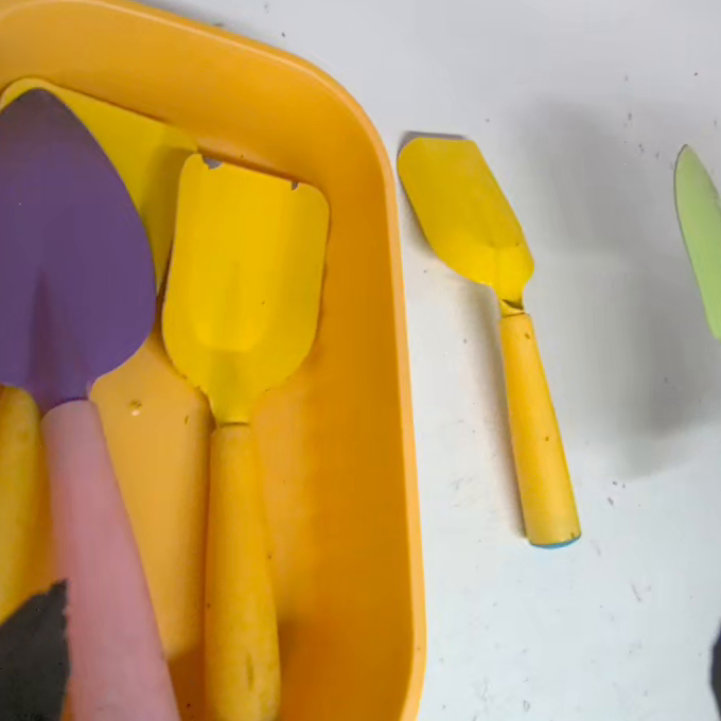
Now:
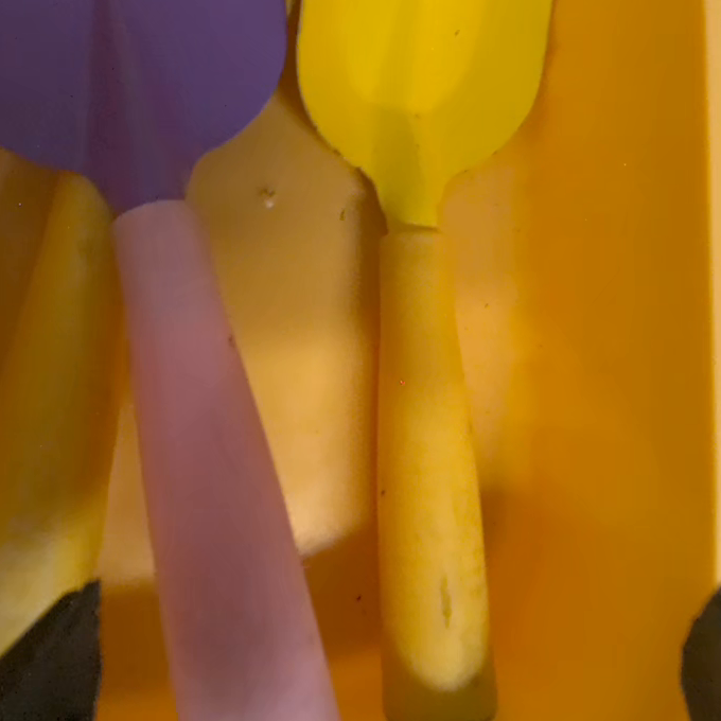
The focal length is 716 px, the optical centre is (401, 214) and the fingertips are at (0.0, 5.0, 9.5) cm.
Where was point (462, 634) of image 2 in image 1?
[261, 695]
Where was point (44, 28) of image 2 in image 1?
[7, 302]
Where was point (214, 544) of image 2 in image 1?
[103, 597]
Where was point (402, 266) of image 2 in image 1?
[224, 448]
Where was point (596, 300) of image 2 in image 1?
[348, 464]
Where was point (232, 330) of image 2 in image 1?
[116, 476]
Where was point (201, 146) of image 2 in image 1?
[99, 371]
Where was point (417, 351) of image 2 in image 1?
[233, 502]
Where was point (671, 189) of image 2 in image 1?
[381, 388]
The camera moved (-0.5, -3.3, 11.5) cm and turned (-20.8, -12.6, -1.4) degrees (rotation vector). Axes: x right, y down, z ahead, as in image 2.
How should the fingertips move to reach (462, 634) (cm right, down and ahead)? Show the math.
Same point in image 1: (261, 695)
Lens distortion: small
Without the rotation = (261, 695) rotated by (20.8, 12.6, 1.4) degrees = (423, 374)
Shift in y = 374 − 634 = -260 px
Pixels from centre = 374 − 214 = 160 px
Depth = (focal length × move down − pixels from centre × move ahead) / shift = (716 × (-3.3) − 160 × 11.5) / (-260) = (-2362.8 − 1840) / (-260) = -4202.8 / (-260) = 16.2 cm
Right of the camera ≈ 1.4 cm
Down from the camera ≈ 8.9 cm
From the fingertips = (right, down, depth) − fingertips = (1.4, 8.9, 16.2) − (0.0, 5.0, 9.5) = (1.4, 3.9, 6.7) cm
Would the fingertips close on that exact spot? no
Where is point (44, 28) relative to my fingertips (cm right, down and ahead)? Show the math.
Same point in image 1: (7, 302)
Lens distortion: small
Without the rotation = (7, 302) rotated by (20.8, 12.6, 1.4) degrees = (189, 34)
Shift in x = 189 − 44 = 145 px
Pixels from centre = 189 − 401 = -212 px
Depth = (focal length × move right − pixels from centre × move ahead) / shift = (716 × (-0.5) − (-212) × 11.5) / 145 = (-358 − (-2438)) / 145 = 2080 / 145 = 14.3 cm
Right of the camera ≈ -7.1 cm
Down from the camera ≈ -3.5 cm
From the fingertips = (right, down, depth) − fingertips = (-7.1, -3.5, 14.3) − (0.0, 5.0, 9.5) = (-7.1, -8.5, 4.8) cm
Would the fingertips close on that exact spot? no
